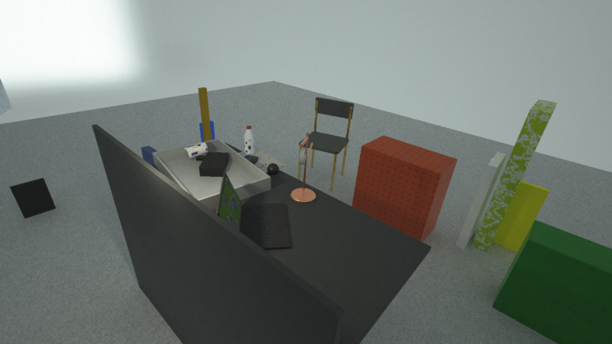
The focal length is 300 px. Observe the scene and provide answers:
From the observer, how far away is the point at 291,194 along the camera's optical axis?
151.2cm

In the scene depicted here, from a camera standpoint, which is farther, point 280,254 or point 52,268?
point 52,268

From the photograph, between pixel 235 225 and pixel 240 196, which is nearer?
pixel 235 225

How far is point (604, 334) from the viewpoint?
63.99 inches

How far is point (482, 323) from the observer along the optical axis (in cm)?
189.0

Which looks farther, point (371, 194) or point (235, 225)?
point (371, 194)

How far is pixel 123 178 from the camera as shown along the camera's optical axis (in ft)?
4.50

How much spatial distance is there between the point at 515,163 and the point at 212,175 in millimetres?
2064

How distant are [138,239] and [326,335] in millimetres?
1269

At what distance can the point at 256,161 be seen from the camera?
1.82 metres

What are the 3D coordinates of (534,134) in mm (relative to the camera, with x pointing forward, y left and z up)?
(2002, -1527, 253)

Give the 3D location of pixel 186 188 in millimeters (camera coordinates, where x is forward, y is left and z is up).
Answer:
(1527, 608, -82)

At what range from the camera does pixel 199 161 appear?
1790 millimetres

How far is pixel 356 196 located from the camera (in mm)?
2733

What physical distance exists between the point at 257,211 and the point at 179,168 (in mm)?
623

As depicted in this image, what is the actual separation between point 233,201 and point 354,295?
0.63 m

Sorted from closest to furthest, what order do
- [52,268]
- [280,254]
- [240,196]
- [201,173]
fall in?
[280,254] → [240,196] → [201,173] → [52,268]

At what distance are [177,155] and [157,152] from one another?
4.66 inches

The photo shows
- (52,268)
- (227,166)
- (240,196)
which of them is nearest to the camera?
(240,196)

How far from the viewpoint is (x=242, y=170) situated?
5.644 ft

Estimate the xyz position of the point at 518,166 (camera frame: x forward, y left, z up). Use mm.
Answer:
(2127, -1506, 36)

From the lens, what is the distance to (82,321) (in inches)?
68.63

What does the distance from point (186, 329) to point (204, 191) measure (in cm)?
69.4
